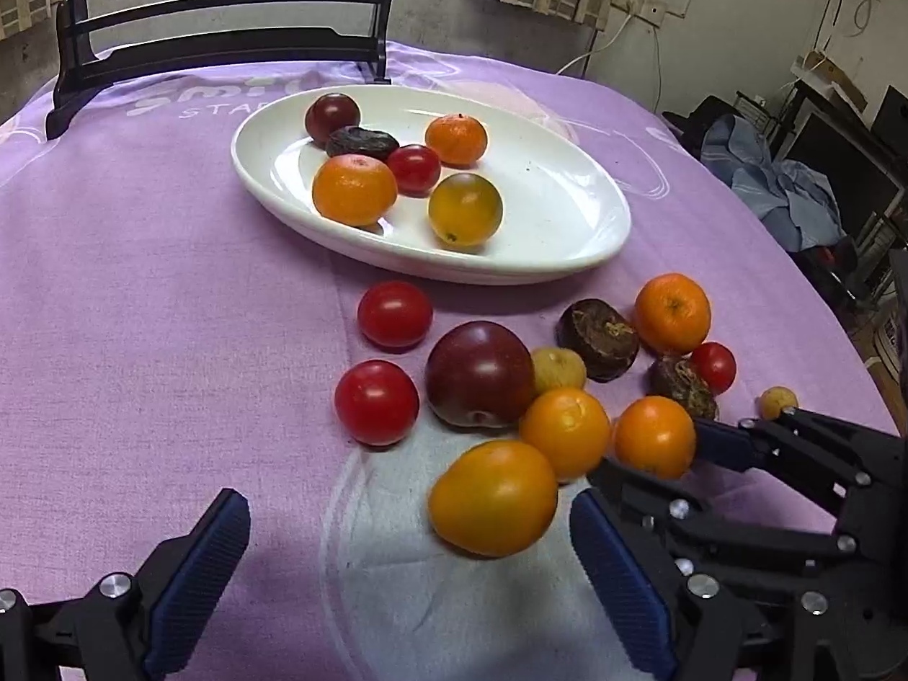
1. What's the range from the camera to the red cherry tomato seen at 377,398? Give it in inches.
5.8 in
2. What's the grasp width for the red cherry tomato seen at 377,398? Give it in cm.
2.8 cm
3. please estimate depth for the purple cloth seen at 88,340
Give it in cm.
16.4 cm
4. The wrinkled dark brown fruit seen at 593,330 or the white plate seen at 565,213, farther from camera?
the white plate
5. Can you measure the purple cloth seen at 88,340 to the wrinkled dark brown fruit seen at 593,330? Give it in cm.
23.4 cm
